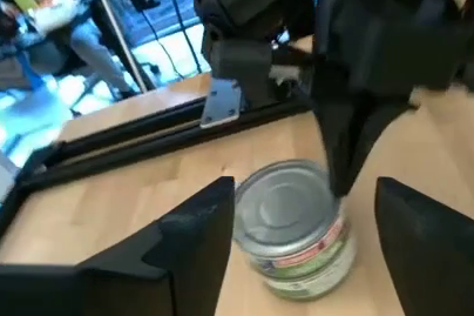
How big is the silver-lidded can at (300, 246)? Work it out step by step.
True size ≈ 10.3 cm
Endpoints: (261, 168), (324, 294)
Size in pixels = √((324 − 261)² + (294 − 168)²) = 141 px
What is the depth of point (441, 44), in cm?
18.4
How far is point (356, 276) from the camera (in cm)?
27.4
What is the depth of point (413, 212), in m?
0.084
